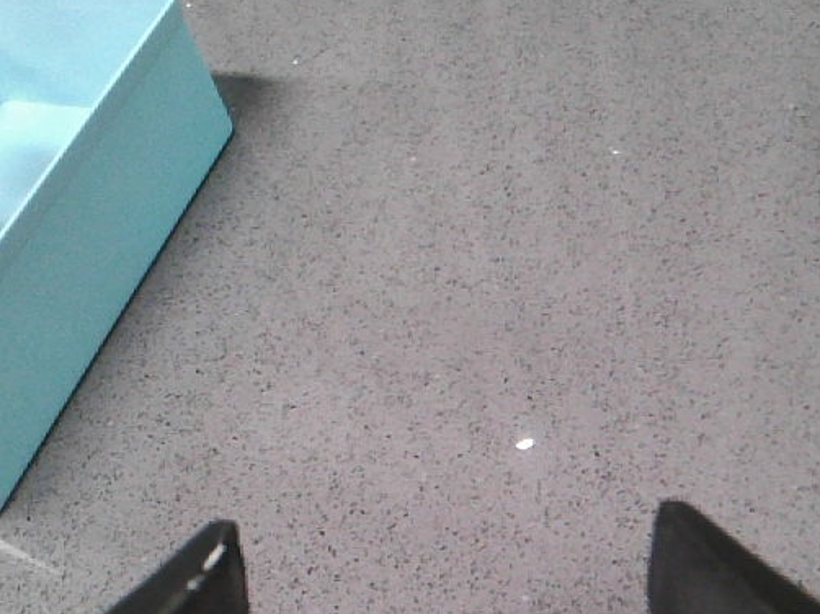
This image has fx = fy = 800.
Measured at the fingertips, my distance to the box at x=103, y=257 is 41 centimeters.
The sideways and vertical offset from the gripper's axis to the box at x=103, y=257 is 20 centimeters left and 4 centimeters down.
